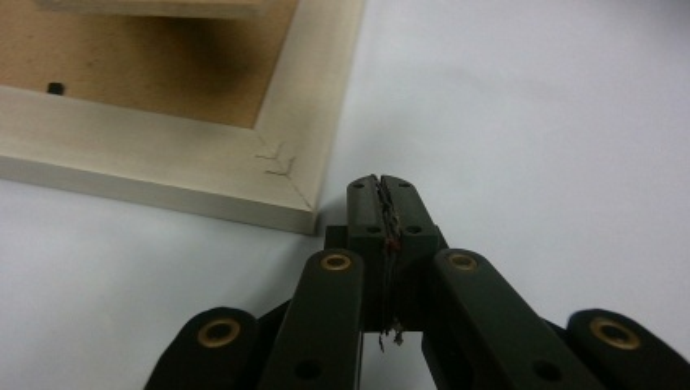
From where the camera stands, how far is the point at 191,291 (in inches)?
4.03

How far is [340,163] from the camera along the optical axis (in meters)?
0.12

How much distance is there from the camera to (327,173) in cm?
12.3

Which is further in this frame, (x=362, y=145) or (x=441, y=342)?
(x=362, y=145)

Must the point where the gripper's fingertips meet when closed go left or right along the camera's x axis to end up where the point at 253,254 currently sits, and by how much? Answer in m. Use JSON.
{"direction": "left", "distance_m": 0.038}

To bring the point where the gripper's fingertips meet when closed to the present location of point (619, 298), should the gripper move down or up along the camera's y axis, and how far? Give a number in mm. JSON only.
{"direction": "down", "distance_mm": 25}

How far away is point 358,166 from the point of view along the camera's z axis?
0.410 feet

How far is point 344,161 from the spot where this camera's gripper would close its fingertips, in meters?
0.03

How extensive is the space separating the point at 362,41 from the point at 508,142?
7.4cm

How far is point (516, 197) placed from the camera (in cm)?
12.4

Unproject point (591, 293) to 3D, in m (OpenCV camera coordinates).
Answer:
(0.078, 0.031, 0.111)

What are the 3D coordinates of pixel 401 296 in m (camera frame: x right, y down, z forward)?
(0.013, 0.023, 0.080)

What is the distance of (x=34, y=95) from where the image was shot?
0.346ft

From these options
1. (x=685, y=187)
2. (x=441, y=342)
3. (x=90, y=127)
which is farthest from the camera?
(x=685, y=187)

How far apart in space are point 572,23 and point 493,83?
6.2cm

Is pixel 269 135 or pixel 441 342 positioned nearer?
pixel 441 342

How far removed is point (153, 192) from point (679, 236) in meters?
0.17

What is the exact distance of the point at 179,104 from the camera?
112 millimetres

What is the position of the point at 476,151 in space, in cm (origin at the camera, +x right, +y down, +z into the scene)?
(4.9, -1.6, 13.1)

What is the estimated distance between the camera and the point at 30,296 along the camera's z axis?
9.8 cm

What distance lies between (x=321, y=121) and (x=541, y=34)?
123mm

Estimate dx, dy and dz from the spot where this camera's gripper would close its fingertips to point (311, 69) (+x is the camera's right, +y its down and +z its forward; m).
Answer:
(-0.021, -0.049, 0.003)

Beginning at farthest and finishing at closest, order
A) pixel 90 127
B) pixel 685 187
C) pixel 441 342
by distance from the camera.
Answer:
pixel 685 187 > pixel 90 127 > pixel 441 342

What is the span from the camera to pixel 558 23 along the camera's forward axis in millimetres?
167

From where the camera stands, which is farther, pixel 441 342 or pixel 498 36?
pixel 498 36

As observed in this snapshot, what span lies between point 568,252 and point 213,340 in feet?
0.37

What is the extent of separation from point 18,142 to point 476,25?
0.18 metres
